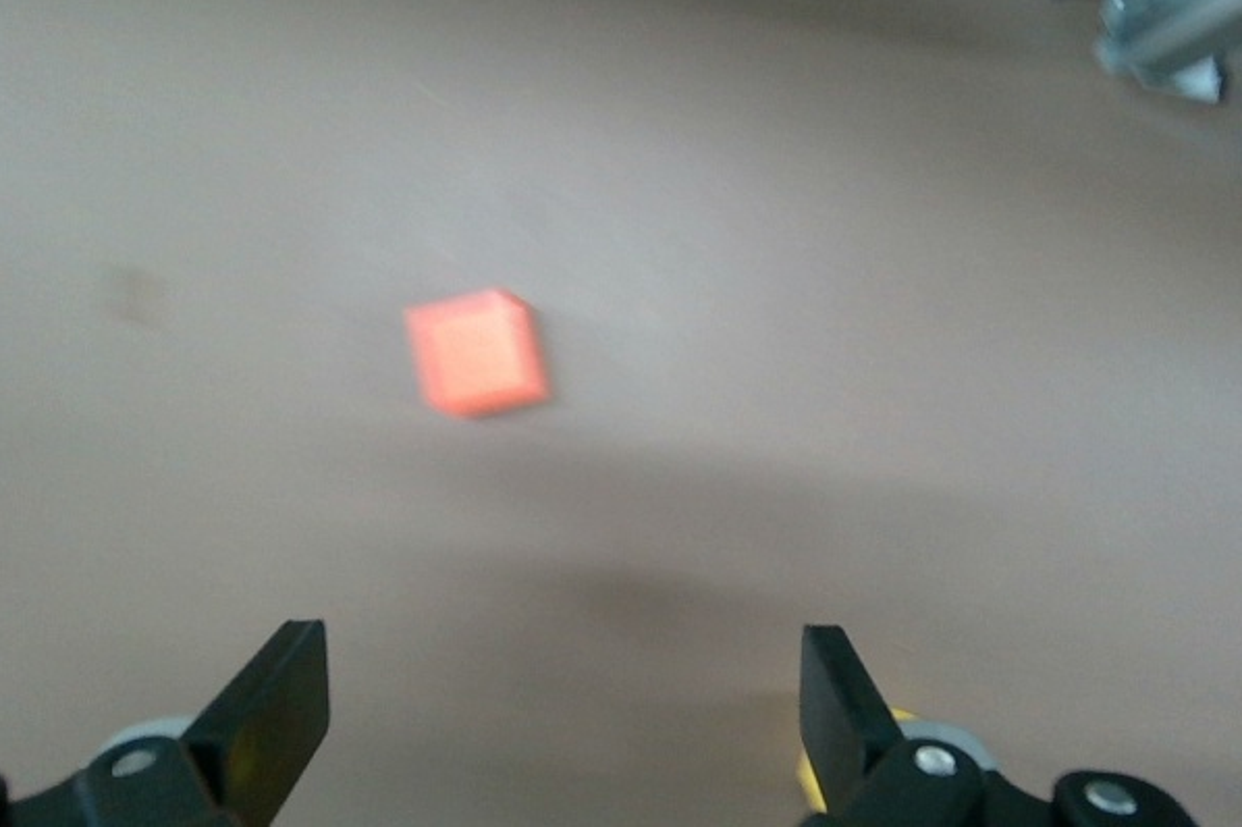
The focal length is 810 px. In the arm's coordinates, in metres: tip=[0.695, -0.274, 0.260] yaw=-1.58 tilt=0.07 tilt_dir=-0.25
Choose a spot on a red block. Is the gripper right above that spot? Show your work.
Red block: at (474, 339)
Spot straight below the gripper: (590, 444)
Error right in the image ≈ -0.054 m
Error up in the image ≈ 0.058 m
Image right, in the arm's axes = (cos(yaw), sin(yaw)) = (cos(-1.58), sin(-1.58)) = (-0.009, -1.000)
Image up, in the arm's axes = (-sin(yaw), cos(yaw)) = (1.000, -0.009)
Move = error right × image right + error up × image up = -0.054 × (-0.009, -1.000) + 0.058 × (1.000, -0.009) = (0.058, 0.053) m
Goal = tip + move = (0.695, -0.274) + (0.058, 0.053) = (0.753, -0.221) m
Length of the move = √(0.058² + 0.053²) = 0.079 m
Lined up (within 0.02 m)? 0.079 ≥ 0.02, so no
